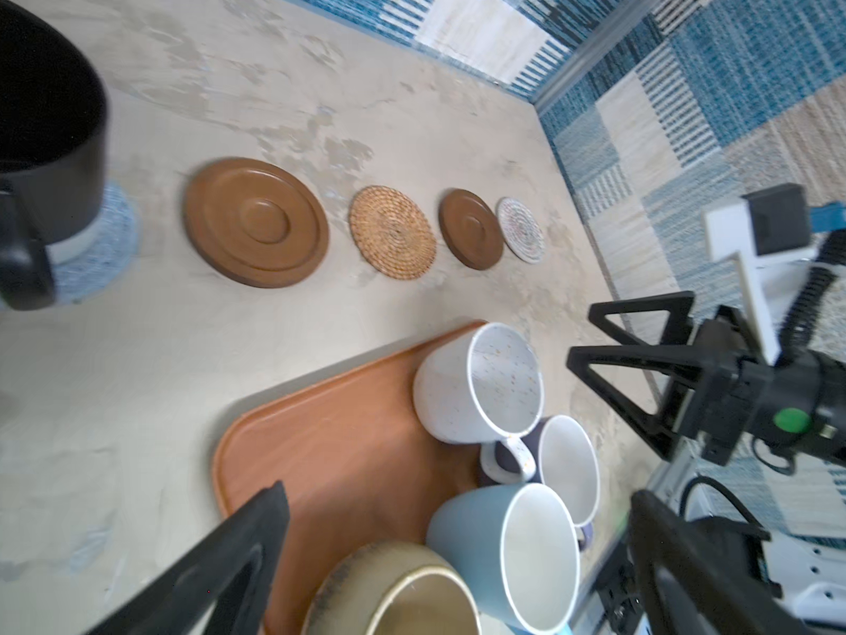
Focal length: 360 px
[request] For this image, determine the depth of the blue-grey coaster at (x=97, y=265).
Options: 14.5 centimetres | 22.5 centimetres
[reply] 22.5 centimetres
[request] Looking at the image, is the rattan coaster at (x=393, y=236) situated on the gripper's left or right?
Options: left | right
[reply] left
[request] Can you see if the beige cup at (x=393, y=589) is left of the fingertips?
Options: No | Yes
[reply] Yes
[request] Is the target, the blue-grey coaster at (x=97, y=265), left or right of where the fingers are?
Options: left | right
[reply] left
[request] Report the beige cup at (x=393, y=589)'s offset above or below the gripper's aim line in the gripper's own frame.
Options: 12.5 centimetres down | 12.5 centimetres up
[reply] 12.5 centimetres down
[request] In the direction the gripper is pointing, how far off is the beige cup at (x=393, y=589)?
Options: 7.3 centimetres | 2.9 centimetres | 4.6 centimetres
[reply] 4.6 centimetres
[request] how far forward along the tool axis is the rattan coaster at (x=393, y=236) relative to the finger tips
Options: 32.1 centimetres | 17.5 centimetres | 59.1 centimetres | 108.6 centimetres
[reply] 32.1 centimetres
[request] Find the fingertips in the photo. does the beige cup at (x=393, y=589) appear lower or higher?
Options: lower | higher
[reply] lower
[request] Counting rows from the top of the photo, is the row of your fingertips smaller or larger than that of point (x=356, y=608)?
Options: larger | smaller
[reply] smaller
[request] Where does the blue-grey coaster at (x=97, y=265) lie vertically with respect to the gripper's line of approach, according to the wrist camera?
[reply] 0.8 centimetres up
